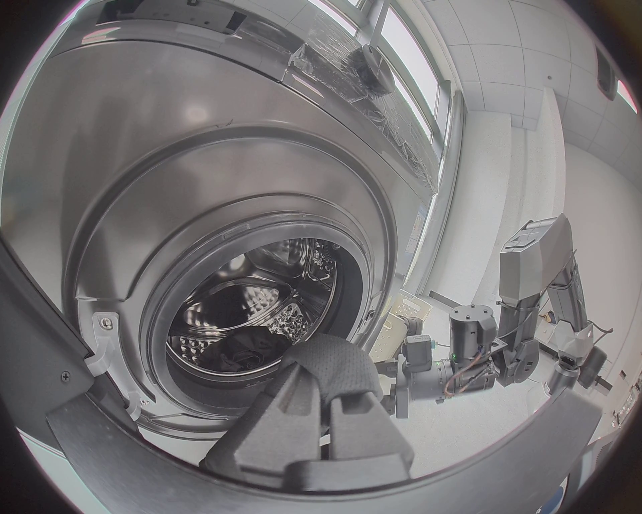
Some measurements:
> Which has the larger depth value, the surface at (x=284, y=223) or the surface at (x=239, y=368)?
The surface at (x=239, y=368)
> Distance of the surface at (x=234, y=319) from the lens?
~49.0 cm
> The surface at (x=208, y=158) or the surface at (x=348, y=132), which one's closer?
The surface at (x=208, y=158)
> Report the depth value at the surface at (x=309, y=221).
~16.6 cm
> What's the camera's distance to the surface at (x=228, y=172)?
~10.8 cm
